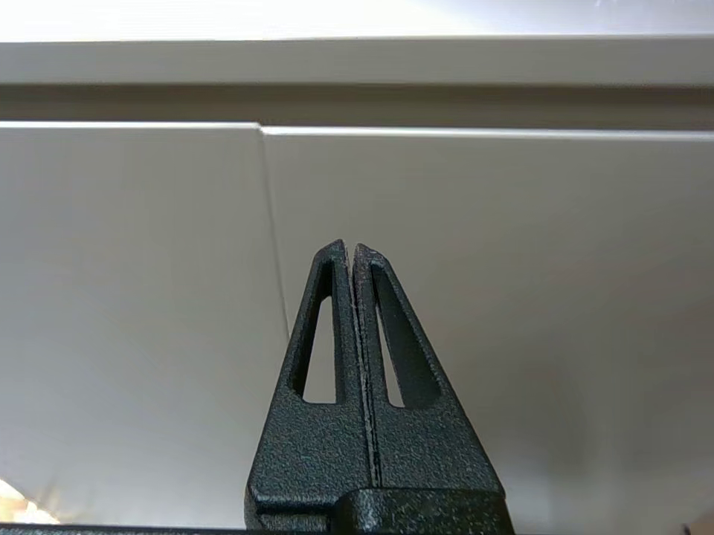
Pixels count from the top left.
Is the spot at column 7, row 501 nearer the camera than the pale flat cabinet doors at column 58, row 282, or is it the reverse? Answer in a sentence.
The nearer to the camera, of the spot at column 7, row 501 and the pale flat cabinet doors at column 58, row 282, is the pale flat cabinet doors at column 58, row 282.
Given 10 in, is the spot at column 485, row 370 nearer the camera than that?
No.
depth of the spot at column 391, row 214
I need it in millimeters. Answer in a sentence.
The distance from the camera to the spot at column 391, row 214 is 320 mm.
